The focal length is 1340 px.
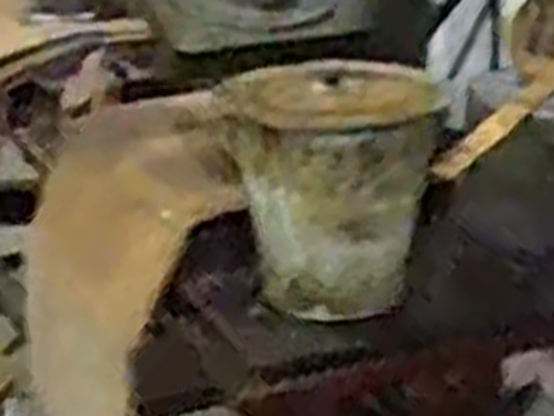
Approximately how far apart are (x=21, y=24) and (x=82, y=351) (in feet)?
2.68

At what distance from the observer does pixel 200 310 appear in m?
1.83

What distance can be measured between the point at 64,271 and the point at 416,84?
1.842ft

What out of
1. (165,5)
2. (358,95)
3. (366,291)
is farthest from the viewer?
(165,5)

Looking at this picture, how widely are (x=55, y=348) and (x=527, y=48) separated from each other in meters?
0.84

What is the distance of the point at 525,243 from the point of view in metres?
1.81

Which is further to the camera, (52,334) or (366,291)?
(52,334)

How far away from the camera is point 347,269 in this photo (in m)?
1.50

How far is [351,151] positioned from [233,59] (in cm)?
42.6

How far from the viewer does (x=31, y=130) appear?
2389mm

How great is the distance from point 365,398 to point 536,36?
57.8 centimetres

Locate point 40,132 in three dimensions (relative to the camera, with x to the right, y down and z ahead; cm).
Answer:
(-42.5, -13.5, 237.5)

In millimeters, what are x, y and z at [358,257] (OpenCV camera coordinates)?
(89, 55, 1496)

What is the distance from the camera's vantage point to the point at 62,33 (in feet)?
7.87

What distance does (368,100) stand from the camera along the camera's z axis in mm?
1398

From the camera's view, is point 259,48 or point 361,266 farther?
point 259,48

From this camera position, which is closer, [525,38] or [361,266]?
[361,266]

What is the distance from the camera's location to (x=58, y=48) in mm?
2332

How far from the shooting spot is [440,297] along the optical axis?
6.034 feet

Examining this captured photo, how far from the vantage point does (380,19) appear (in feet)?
6.05

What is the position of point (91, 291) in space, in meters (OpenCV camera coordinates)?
(-0.241, 0.109, 1.726)

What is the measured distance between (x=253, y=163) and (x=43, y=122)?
992 millimetres

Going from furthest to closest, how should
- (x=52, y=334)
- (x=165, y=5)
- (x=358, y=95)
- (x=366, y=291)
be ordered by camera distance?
(x=52, y=334), (x=165, y=5), (x=366, y=291), (x=358, y=95)
